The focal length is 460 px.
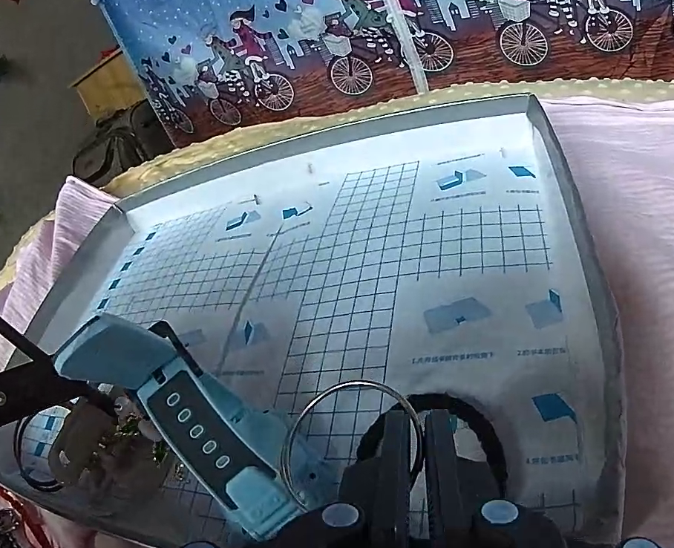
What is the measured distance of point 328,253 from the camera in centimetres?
24.2

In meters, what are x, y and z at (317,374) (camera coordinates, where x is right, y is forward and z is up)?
(-0.009, 0.187, -0.041)

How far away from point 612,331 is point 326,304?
133mm

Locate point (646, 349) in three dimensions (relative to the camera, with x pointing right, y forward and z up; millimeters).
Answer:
(104, 128, -25)

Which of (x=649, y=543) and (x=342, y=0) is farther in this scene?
(x=342, y=0)

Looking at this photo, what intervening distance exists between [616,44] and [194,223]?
2.624ft

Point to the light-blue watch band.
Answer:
(197, 414)

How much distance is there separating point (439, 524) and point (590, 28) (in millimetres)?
887

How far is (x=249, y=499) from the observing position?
0.12 metres

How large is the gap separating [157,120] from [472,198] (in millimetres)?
1283

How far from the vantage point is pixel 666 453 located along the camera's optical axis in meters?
0.10

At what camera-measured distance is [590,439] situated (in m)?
0.12

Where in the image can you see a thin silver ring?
(344, 430)

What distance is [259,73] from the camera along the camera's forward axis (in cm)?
97.8

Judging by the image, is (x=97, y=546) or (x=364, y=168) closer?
(x=97, y=546)

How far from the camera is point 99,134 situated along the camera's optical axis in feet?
4.27

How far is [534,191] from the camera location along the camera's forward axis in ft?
0.72

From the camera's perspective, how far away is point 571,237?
0.16 meters

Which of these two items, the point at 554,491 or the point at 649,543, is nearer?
the point at 649,543
